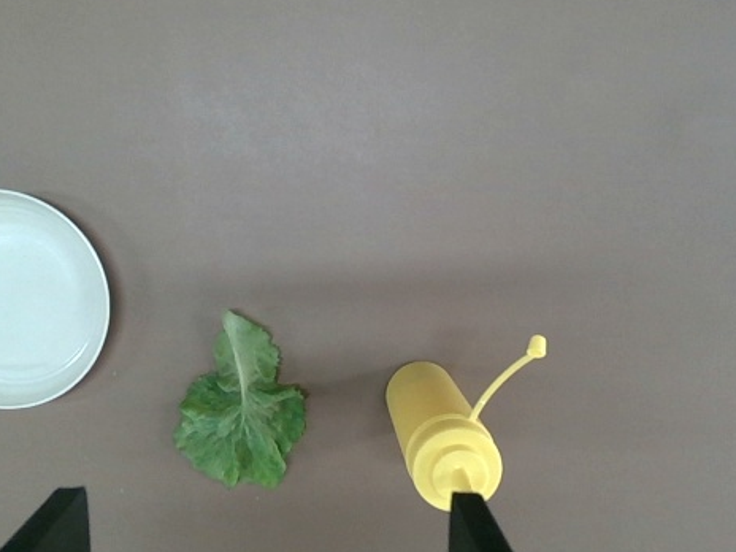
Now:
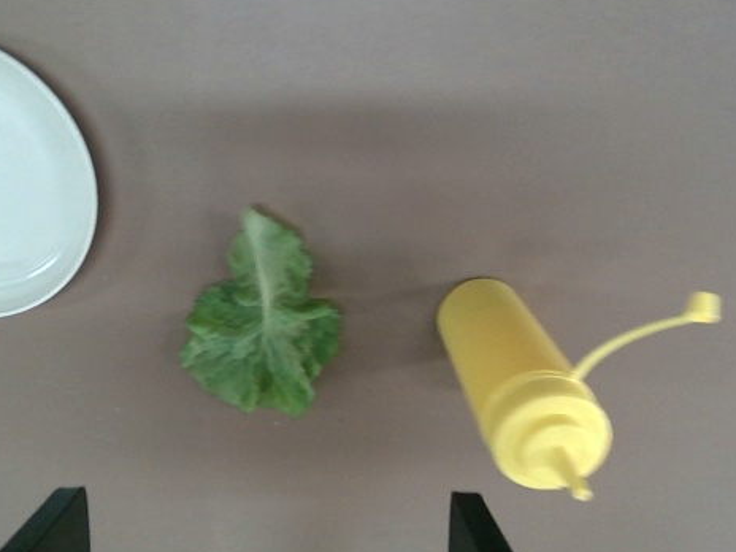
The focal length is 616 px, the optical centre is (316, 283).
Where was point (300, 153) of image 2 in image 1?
[266, 268]
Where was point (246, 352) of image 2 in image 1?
[228, 431]
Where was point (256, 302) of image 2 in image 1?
[235, 387]
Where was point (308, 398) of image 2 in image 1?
[281, 471]
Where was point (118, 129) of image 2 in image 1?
[128, 256]
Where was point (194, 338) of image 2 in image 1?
[185, 420]
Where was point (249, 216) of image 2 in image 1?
[227, 316]
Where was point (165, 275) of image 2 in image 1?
[163, 369]
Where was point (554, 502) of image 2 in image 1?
out of view
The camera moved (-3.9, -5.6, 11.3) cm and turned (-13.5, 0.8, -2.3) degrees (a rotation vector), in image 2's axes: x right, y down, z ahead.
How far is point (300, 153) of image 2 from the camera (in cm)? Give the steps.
In image 1: (266, 268)
Lens distortion: small
With the camera's turn undone = (266, 268) rotated by (13.5, -0.8, 2.3) degrees = (259, 117)
Shift in x = 259 - 300 = -41 px
Pixels from centre = 259 - 316 = -57 px
Depth = (focal length × move right - pixels from centre × move ahead) / shift = (616 × (-3.9) - (-57) × 11.3) / (-41) = (-2402.4 - (-644.1)) / (-41) = -1758.3 / (-41) = 42.9 cm
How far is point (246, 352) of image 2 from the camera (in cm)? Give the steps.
In image 1: (228, 431)
Lens distortion: small
With the camera's turn undone = (228, 431) rotated by (13.5, -0.8, 2.3) degrees = (219, 280)
Shift in y = 280 - 352 = -72 px
Pixels from centre = 280 - 283 = -3 px
Depth = (focal length × move down - pixels from centre × move ahead) / shift = (616 × (-5.6) - (-3) × 11.3) / (-72) = (-3449.6 - (-33.9)) / (-72) = -3415.7 / (-72) = 47.4 cm
